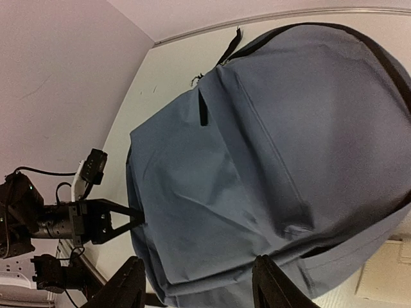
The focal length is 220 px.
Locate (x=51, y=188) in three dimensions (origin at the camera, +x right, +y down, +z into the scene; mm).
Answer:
(-448, 102, 557)

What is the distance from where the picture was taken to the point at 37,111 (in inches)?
19.64

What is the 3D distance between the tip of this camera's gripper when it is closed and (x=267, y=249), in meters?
0.147

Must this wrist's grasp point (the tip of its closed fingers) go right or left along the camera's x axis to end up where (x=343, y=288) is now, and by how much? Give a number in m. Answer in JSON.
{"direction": "right", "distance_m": 0.179}

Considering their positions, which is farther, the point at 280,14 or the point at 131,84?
the point at 131,84

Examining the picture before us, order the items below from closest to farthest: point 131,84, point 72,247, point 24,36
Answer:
point 24,36 < point 72,247 < point 131,84

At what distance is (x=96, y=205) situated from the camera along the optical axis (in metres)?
0.289

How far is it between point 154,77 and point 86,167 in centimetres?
40.5

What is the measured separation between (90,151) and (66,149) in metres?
0.082

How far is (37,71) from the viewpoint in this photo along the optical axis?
475mm

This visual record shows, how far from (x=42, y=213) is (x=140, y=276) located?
0.914 feet

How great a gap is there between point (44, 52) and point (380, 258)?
82.4 centimetres

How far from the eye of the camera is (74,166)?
611mm

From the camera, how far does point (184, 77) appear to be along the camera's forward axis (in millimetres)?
535

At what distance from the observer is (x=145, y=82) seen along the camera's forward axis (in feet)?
2.104

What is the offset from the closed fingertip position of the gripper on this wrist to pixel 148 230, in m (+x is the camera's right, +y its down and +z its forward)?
(-0.082, 0.063, 0.220)

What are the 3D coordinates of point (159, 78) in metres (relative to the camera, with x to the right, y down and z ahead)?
(-0.119, -0.218, 0.604)

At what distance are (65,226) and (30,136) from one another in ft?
1.279

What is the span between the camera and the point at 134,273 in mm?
80

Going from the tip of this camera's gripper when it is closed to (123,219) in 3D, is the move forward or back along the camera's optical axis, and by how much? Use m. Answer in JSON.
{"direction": "forward", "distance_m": 0.358}

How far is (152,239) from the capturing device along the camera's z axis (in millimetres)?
304

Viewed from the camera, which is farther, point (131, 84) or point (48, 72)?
point (131, 84)

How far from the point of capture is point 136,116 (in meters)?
0.600

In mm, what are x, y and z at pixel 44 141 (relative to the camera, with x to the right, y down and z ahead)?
(-450, -39, 525)

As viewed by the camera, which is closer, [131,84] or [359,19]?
[359,19]

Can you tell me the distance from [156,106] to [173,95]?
0.187 ft

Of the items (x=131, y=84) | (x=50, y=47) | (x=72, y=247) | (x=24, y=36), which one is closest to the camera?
(x=24, y=36)
